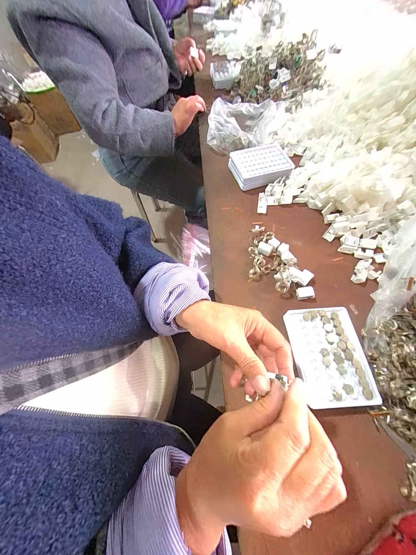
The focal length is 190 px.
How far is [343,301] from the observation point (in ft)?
1.114

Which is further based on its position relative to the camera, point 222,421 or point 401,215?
point 401,215

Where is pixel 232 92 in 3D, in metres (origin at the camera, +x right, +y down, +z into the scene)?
(0.090, -0.669, 0.682)

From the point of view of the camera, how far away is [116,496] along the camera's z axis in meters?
0.175

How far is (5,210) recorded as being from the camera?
0.158 m

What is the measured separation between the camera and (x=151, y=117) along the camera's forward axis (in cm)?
56.1

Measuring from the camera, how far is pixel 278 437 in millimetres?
133

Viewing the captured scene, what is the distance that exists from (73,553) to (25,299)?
0.196 meters

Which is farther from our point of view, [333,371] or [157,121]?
[157,121]

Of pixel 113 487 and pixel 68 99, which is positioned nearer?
pixel 113 487

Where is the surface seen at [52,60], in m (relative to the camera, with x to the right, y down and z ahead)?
(-0.374, -0.522, 0.453)

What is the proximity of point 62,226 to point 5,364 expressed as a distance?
0.127 meters

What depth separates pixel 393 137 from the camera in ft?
1.302

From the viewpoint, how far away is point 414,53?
1.297ft

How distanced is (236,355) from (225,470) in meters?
0.091

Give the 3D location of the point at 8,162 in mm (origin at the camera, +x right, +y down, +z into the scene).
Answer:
(-169, -97, 159)

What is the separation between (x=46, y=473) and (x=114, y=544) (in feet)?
0.280

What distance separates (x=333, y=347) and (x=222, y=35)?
140.6 cm

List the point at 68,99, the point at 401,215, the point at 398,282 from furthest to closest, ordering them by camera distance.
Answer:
the point at 68,99
the point at 401,215
the point at 398,282

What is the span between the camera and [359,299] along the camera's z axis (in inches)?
13.36

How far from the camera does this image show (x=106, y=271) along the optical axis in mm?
221

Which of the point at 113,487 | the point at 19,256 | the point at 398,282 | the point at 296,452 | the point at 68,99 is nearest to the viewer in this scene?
the point at 296,452

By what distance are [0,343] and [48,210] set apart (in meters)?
0.122
